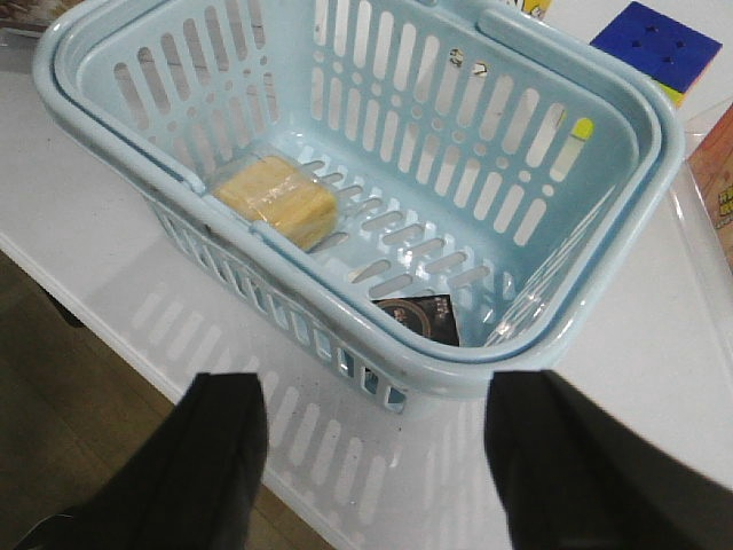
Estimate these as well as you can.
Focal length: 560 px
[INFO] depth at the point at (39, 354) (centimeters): 121.8
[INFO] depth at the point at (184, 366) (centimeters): 40.8
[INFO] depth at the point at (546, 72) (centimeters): 34.0
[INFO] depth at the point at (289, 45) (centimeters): 44.5
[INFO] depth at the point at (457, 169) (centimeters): 43.6
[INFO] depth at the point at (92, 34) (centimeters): 31.7
